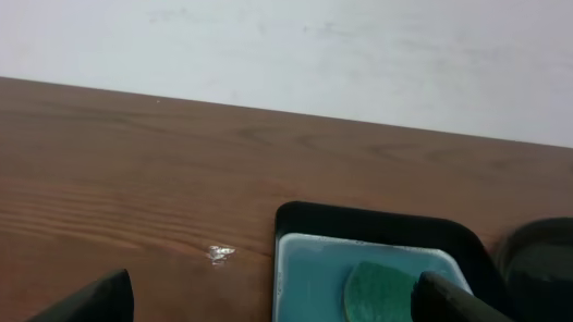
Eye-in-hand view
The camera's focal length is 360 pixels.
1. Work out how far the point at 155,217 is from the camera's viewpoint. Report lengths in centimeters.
That's 34.3 cm.
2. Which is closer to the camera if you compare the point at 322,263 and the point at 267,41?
Looks like the point at 322,263.
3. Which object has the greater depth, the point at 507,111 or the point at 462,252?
The point at 507,111, I'd say.
